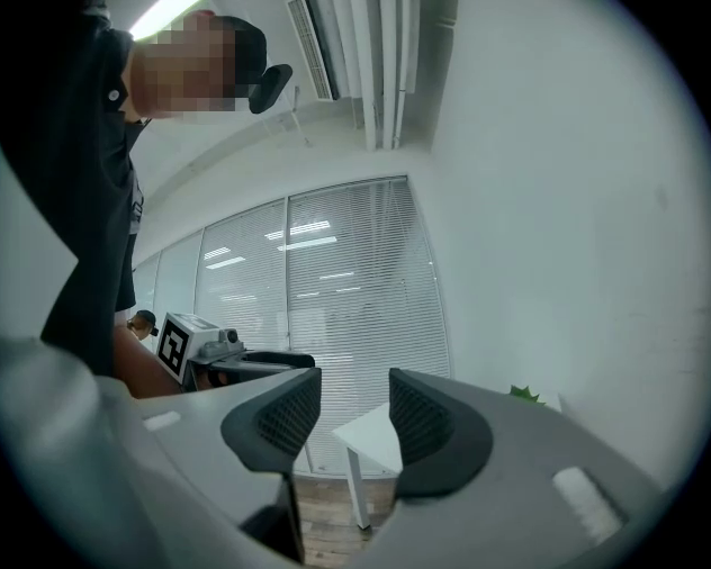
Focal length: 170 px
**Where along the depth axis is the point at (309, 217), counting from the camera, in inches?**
54.2 inches

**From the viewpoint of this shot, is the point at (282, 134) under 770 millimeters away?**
no

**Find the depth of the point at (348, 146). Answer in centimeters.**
149.2 centimeters

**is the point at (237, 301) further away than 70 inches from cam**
no

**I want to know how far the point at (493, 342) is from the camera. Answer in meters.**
0.849 meters

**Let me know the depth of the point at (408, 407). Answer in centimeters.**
8.3 centimeters

